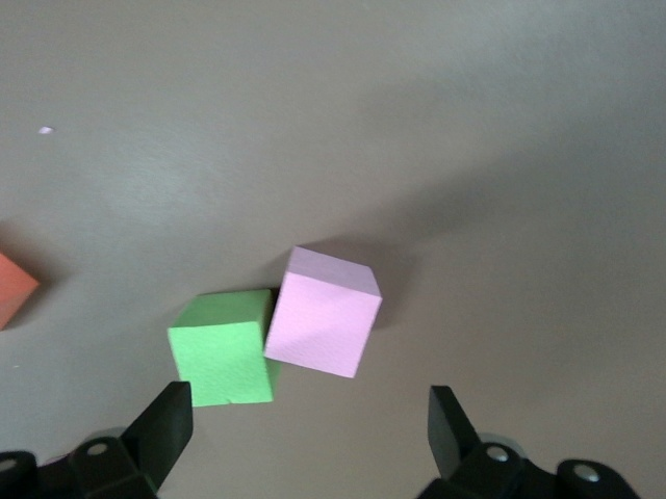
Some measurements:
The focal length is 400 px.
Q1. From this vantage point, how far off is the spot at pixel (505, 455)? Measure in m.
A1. I'd say 0.102 meters.

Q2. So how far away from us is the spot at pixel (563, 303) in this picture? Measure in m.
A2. Depth: 0.316 meters.

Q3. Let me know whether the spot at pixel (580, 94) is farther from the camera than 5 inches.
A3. Yes

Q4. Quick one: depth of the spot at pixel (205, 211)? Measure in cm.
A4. Roughly 29.7 centimeters from the viewpoint.

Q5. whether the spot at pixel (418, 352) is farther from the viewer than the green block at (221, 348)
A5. Yes

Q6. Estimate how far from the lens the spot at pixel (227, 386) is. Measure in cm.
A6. Roughly 26.9 centimeters from the viewpoint.

